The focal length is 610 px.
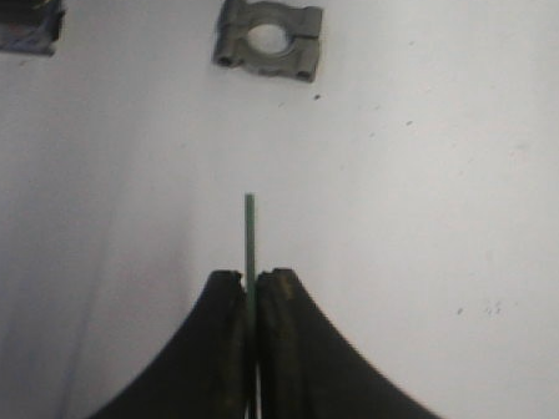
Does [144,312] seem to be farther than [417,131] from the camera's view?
No

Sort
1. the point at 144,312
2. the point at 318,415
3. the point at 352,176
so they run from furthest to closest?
the point at 352,176, the point at 144,312, the point at 318,415

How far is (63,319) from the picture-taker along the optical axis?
0.882ft

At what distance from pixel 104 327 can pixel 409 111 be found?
181mm

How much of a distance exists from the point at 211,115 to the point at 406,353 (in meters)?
0.14

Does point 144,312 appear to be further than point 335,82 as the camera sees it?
No

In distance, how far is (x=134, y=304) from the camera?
0.895 ft

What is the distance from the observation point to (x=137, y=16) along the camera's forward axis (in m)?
0.33

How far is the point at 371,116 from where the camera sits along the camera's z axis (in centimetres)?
31.1

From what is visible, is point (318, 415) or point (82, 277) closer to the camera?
point (318, 415)

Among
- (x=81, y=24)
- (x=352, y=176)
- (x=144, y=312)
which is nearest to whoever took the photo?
(x=144, y=312)

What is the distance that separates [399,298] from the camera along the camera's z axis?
28.0 centimetres

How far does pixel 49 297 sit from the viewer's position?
0.27 meters

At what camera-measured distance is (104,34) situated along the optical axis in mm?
319

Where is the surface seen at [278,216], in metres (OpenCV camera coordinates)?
(0.000, 0.003, 0.290)

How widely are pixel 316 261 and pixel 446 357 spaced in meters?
0.07

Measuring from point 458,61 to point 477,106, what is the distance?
0.03 metres

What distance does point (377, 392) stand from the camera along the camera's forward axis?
79mm

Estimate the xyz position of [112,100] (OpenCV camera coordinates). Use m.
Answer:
(-0.085, -0.056, 0.306)

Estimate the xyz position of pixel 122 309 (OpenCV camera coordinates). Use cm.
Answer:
(-6.9, 4.4, 27.2)

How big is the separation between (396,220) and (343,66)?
8.7 cm

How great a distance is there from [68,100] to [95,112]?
0.02m

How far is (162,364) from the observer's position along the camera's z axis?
0.285ft
